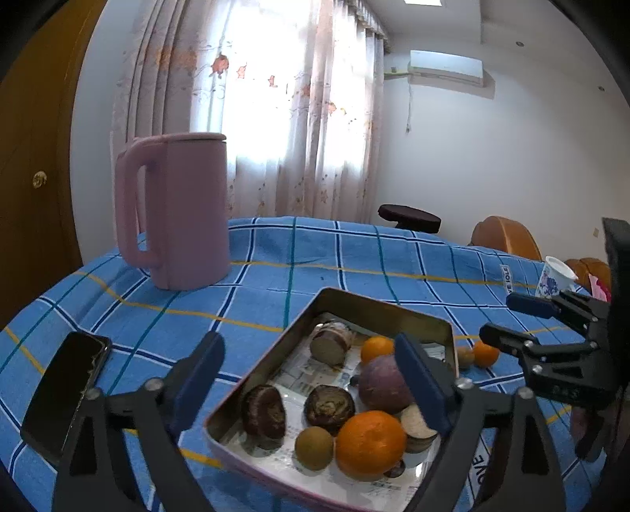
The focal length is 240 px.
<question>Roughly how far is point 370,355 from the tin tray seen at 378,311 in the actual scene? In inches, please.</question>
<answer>2.4</answer>
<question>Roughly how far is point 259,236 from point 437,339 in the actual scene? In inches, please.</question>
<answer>13.0</answer>
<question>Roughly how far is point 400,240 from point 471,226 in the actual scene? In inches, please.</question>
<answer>89.5</answer>
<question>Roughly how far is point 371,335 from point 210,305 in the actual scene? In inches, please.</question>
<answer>7.7</answer>
